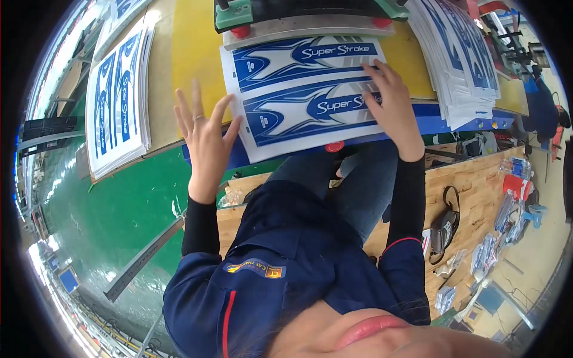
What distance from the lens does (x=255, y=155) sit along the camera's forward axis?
33.5 centimetres

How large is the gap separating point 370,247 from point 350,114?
56.4cm

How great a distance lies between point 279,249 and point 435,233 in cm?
79.3

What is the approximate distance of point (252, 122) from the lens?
0.296 metres

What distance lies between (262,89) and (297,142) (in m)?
0.116

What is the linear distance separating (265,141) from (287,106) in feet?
0.249

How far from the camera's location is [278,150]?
13.11 inches

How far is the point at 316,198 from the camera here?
503 millimetres

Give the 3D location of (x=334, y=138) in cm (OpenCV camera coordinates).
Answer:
(6.8, -8.0, 33.0)

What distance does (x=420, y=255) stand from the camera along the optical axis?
0.267m

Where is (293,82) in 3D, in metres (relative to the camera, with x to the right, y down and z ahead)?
(-0.007, -0.169, 0.279)

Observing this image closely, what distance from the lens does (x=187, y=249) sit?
0.299 m

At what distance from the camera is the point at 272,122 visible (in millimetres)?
300

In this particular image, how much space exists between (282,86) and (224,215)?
50.3 cm

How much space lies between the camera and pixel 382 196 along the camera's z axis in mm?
497

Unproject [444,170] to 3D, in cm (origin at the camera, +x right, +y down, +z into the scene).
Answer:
(64.5, -5.0, 61.7)

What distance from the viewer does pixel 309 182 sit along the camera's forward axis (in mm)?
493
